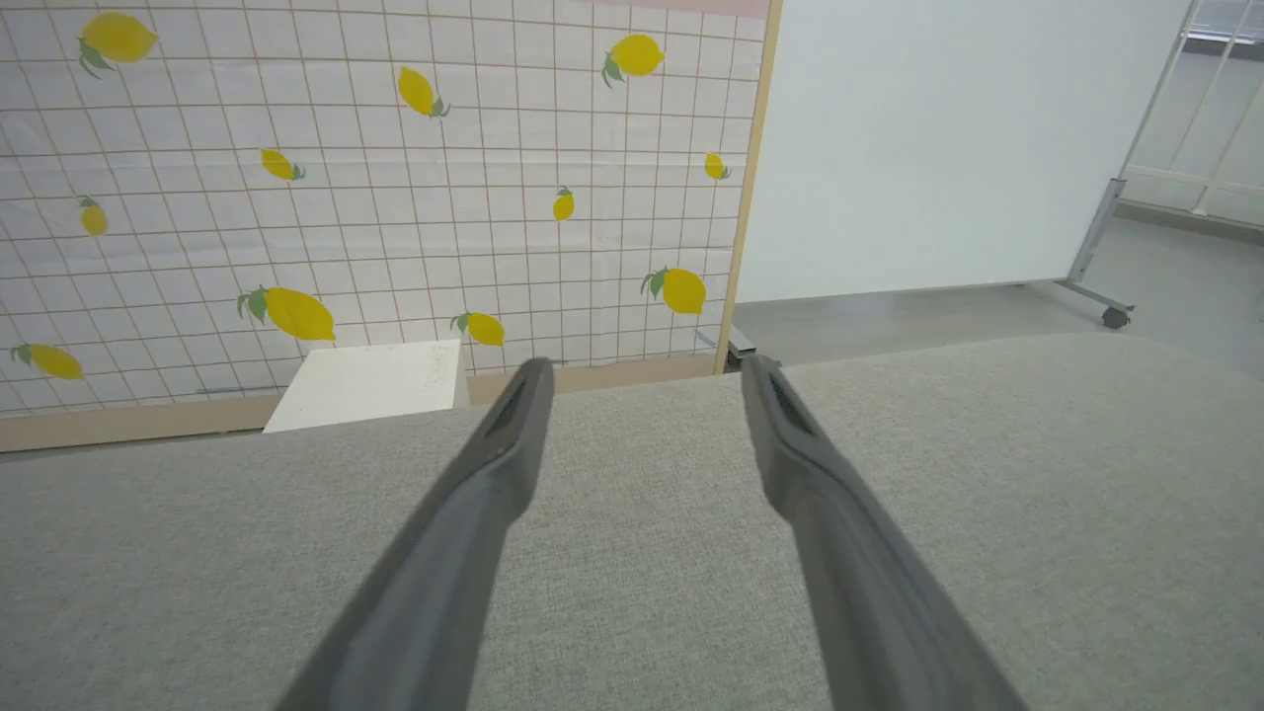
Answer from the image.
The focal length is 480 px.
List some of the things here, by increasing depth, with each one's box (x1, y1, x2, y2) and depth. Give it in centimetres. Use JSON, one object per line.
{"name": "lemon print partition panel", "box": [0, 0, 766, 417], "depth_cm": 59.2}
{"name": "white rolling whiteboard", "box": [737, 0, 1190, 302], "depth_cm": 100.8}

